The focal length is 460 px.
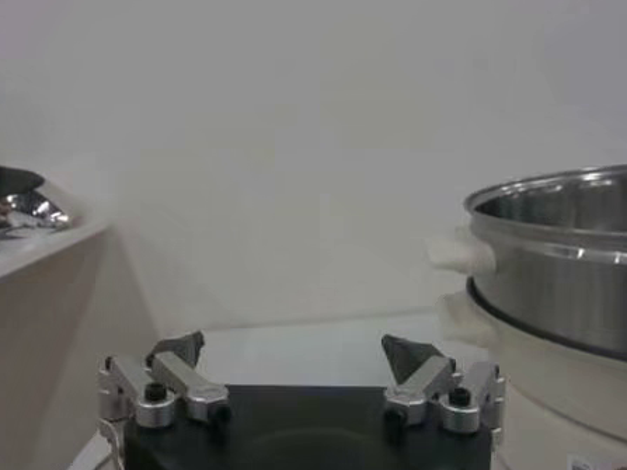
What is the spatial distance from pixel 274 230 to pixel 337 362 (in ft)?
0.778

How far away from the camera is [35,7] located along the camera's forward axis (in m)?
0.711

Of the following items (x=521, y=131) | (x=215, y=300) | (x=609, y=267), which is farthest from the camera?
(x=215, y=300)

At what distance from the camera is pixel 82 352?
81.0 centimetres

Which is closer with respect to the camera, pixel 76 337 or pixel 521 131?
pixel 521 131

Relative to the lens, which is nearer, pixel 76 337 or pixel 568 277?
pixel 568 277

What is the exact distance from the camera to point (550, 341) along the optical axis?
0.301 metres

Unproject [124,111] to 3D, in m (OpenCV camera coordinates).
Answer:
(-0.307, -0.200, 0.725)

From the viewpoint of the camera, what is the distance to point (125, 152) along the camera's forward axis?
0.736 metres

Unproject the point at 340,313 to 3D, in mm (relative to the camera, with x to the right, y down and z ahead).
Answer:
(40, 124, 737)

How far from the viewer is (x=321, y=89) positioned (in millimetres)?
693

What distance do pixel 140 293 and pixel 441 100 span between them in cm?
57.2

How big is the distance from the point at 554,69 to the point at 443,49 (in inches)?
6.00

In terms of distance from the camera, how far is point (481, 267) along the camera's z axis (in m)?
0.344

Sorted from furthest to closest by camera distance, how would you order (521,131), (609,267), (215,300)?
1. (215,300)
2. (521,131)
3. (609,267)

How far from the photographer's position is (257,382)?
571 millimetres

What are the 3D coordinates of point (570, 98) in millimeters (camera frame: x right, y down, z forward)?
(355, -189, 670)

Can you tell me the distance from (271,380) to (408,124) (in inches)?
16.15

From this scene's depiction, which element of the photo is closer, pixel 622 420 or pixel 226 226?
pixel 622 420

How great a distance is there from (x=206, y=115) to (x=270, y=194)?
15.8 centimetres

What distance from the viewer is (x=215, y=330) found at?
73.8 cm

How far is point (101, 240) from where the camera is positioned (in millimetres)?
768

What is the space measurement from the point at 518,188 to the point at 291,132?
352 millimetres
